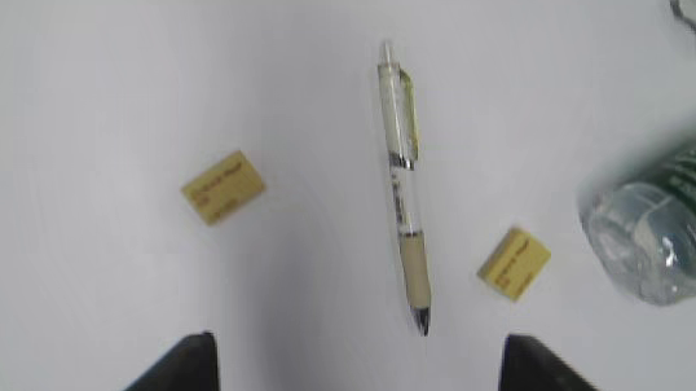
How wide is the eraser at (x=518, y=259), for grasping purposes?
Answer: approx. 31 mm
